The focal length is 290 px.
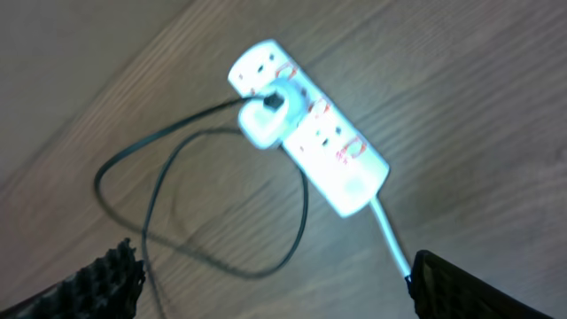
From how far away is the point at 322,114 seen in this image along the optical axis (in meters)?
0.293

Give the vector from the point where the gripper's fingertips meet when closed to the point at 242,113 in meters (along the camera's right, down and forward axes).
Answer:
(-0.040, -0.080, 0.202)

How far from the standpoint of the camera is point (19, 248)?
0.494 meters

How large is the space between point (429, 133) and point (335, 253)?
158 mm

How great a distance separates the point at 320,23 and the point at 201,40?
0.156 meters

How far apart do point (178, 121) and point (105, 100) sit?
5.48 inches

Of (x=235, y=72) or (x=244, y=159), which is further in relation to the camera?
(x=244, y=159)

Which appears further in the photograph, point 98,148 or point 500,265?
point 98,148

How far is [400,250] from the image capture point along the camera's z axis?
0.944 feet

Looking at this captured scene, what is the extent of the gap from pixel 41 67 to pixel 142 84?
0.380ft

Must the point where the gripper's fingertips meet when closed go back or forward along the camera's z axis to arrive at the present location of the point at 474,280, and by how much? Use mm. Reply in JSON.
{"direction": "back", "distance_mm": 23}

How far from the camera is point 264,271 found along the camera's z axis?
0.339 meters

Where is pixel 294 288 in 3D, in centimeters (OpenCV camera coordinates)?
(1.5, 14.9, 32.6)

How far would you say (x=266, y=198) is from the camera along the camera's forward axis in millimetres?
340

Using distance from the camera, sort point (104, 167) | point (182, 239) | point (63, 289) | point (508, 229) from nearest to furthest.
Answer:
point (63, 289), point (508, 229), point (182, 239), point (104, 167)

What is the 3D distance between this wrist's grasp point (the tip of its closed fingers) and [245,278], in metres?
0.279

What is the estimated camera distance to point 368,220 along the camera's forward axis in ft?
0.985

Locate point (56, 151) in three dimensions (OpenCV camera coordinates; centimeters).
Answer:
(-36.7, -1.1, 46.4)

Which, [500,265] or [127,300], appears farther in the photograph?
[500,265]

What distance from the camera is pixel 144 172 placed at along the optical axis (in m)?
0.401

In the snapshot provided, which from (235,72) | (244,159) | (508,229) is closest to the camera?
(508,229)

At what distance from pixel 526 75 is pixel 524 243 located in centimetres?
15.0

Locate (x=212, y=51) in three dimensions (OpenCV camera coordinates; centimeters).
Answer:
(-8.8, -13.6, 36.7)

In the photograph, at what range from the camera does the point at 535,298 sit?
0.825 feet

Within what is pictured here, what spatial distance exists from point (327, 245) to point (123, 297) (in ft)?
0.849

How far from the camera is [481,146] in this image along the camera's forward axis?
26.6 cm

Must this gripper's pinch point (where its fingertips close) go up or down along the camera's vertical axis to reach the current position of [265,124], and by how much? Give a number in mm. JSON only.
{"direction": "up", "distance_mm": 68}
